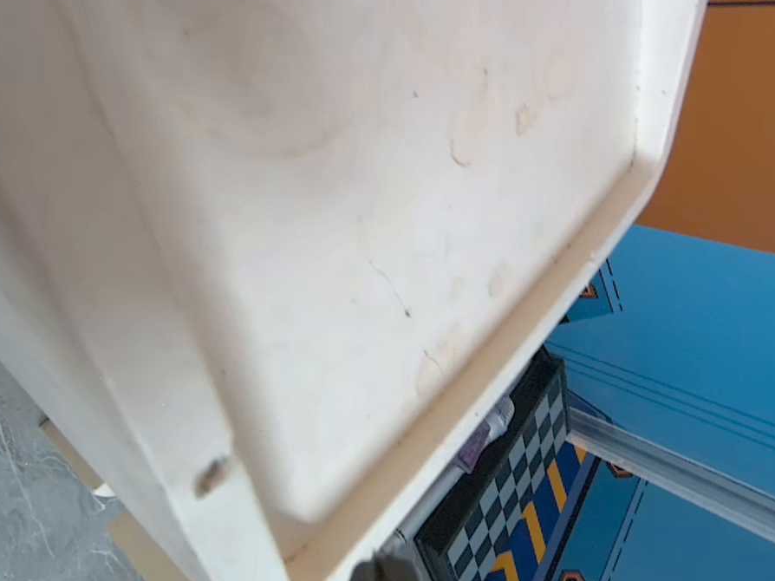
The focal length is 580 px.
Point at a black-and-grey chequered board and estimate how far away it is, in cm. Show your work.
Pixel: (483, 536)
Endpoints: (457, 580), (565, 404)
Apparent size = √((565 - 457)² + (580 - 404)²) = 206 px
Real size ≈ 29.9 cm
Depth = focal length · real size / apparent size = 580 · 29.9 / 206 = 84.2 cm
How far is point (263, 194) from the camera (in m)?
0.120
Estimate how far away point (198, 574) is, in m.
0.118
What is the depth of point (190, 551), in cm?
11.1
